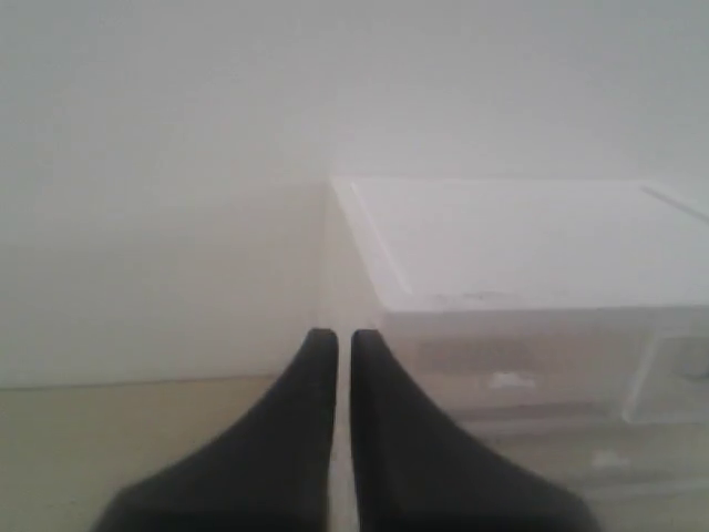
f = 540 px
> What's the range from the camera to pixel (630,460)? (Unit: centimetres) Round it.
About 41 centimetres from the camera.
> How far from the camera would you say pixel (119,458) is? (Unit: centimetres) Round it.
Its depth is about 51 centimetres.
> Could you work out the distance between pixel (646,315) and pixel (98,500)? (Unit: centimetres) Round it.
It's about 45 centimetres.
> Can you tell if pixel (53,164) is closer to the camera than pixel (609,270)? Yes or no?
No
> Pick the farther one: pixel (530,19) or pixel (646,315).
That would be pixel (530,19).
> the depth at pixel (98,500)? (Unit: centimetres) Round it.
Its depth is about 46 centimetres.
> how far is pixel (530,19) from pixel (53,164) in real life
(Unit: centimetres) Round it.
Looks like 43 centimetres.
